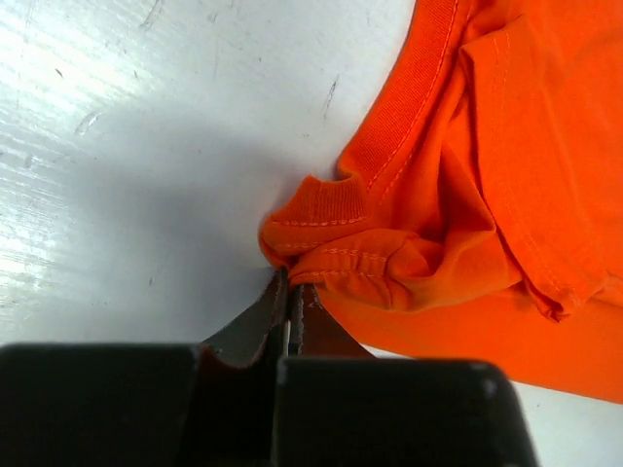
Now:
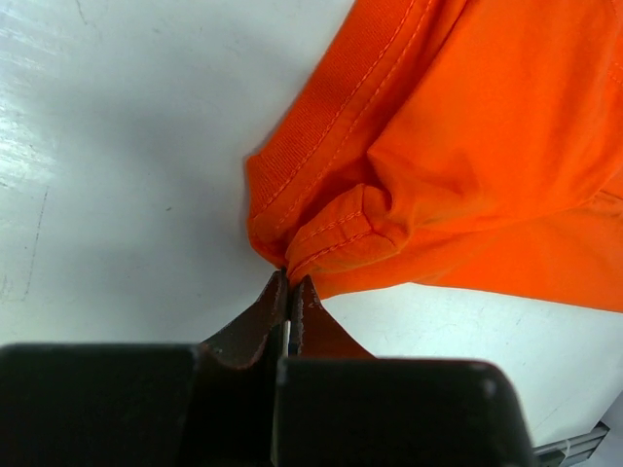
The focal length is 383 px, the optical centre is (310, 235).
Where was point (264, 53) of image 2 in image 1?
hidden
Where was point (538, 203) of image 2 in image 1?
hidden
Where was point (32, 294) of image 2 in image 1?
out of view
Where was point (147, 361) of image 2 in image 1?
on the gripper
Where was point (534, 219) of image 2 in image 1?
hidden
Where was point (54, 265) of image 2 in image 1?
out of view
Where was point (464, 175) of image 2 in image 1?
hidden
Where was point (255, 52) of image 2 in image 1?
hidden
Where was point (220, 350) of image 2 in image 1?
on the gripper
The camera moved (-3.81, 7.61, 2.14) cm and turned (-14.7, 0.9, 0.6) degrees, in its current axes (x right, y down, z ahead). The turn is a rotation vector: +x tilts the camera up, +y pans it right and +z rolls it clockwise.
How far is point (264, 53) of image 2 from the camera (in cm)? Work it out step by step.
Same point in image 1: hidden, so can't triangulate
Estimated depth ≈ 12.8 cm
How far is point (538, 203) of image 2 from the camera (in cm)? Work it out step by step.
Same point in image 1: hidden, so can't triangulate
Estimated depth ≈ 21.3 cm
